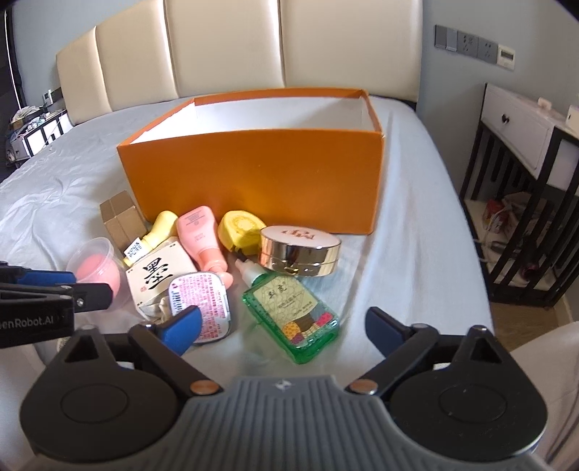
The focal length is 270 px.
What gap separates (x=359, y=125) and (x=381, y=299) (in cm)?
29.9

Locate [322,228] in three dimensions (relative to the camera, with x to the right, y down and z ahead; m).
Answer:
(0.043, -0.017, 0.299)

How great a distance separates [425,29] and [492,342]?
1030 millimetres

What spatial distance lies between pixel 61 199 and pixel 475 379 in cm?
68.8

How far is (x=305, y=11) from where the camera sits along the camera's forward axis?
2.080ft

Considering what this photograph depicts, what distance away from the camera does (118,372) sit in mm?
55

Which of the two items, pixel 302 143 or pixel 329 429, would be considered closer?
pixel 329 429

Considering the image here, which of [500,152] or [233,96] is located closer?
[233,96]

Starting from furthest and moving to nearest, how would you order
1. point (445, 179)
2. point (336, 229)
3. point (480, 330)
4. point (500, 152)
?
point (500, 152), point (445, 179), point (336, 229), point (480, 330)

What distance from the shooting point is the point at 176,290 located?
217 mm

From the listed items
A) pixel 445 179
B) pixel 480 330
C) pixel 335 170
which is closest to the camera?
pixel 480 330

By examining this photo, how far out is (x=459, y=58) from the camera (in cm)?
63.6

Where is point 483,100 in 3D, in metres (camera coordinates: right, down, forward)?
(0.736, -0.528, 0.693)

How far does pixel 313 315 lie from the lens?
205mm

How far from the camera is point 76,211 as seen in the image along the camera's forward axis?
39.8 centimetres

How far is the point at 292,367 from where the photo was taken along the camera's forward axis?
198 mm

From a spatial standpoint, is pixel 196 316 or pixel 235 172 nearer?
pixel 196 316

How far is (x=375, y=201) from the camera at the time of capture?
264mm

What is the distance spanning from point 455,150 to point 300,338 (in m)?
1.050

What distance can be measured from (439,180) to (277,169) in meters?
0.289

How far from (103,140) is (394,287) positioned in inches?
37.36

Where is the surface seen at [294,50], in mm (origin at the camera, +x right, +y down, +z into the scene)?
(35, -646, 746)

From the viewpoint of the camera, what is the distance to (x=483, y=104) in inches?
27.22
